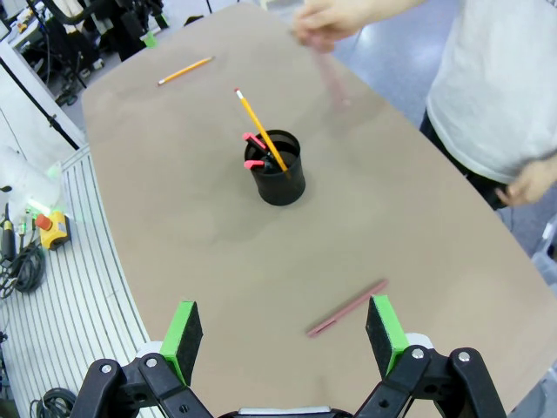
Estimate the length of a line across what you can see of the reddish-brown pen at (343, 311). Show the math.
Physical span ~ 14.0 cm
Endpoints: (308, 336), (387, 281)
Span in pixels = sqrt((387 - 308)**2 + (336 - 281)**2) = 96 px
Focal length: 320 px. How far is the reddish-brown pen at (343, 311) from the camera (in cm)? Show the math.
Depth = focal length * physical span / span in pixels = 320 * 14.0 / 96 = 46.7 cm
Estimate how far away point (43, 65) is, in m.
2.288
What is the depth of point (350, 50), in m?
2.049
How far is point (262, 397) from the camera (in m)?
0.403
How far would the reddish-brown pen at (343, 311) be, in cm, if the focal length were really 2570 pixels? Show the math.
Depth = focal length * physical span / span in pixels = 2570 * 14.0 / 96 = 374.8 cm
